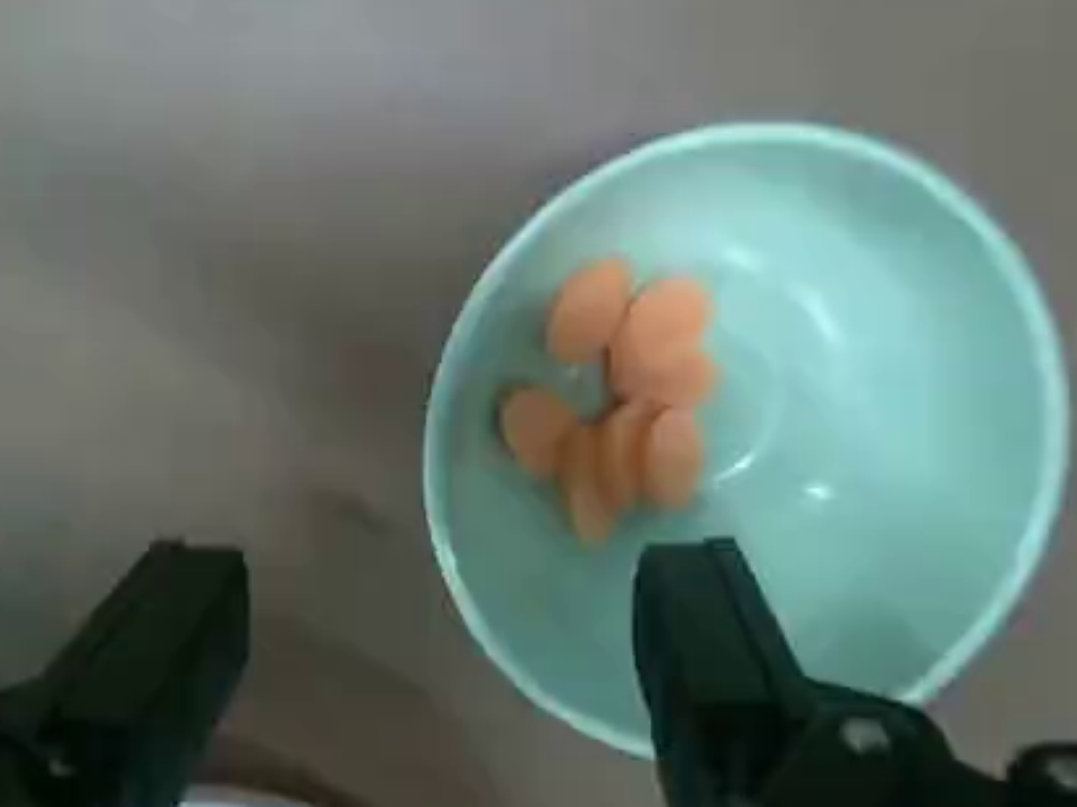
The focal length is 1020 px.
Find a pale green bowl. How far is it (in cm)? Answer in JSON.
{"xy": [756, 413], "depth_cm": 23.2}
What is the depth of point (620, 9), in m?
0.228
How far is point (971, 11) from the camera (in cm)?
23.7
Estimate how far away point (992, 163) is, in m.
0.241
